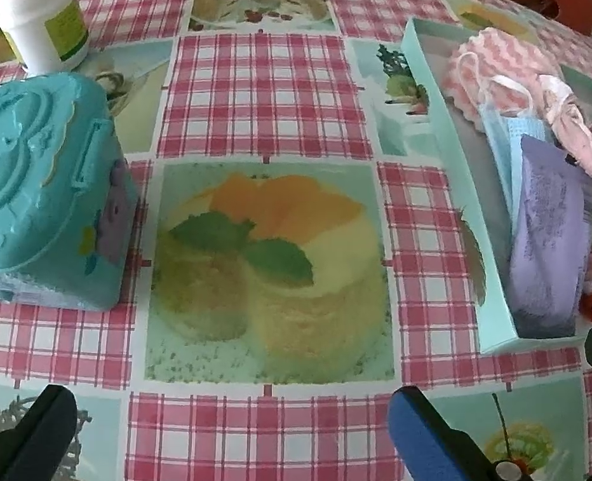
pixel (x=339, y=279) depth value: 18.2 cm
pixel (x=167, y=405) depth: 14.9 cm
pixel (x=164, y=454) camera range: 13.9 cm
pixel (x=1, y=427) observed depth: 13.0 cm
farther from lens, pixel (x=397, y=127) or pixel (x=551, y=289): pixel (x=397, y=127)
